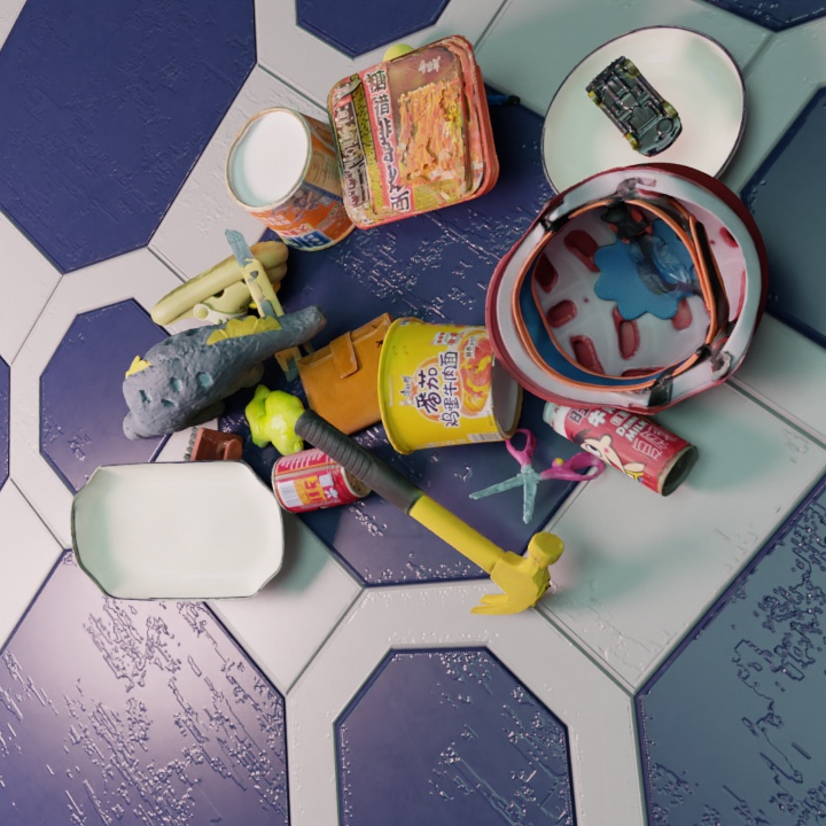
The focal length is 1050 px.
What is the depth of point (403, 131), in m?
1.07
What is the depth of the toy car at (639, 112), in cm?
96.9
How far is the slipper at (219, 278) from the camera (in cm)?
126.8
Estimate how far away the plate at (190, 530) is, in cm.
121.1
